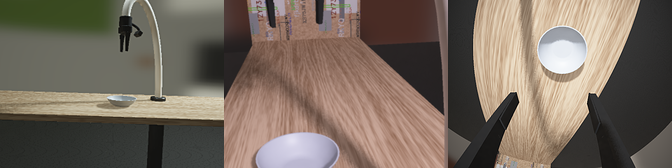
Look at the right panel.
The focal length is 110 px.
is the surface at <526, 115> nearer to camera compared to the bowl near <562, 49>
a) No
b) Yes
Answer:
a
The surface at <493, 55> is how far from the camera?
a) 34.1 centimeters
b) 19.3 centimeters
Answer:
a
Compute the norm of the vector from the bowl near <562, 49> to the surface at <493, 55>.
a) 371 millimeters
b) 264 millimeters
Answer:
b
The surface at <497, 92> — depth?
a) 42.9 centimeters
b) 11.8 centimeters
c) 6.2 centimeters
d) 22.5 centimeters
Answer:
a
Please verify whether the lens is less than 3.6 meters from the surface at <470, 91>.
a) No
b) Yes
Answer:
b
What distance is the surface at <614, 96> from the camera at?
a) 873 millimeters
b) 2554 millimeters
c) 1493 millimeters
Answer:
c
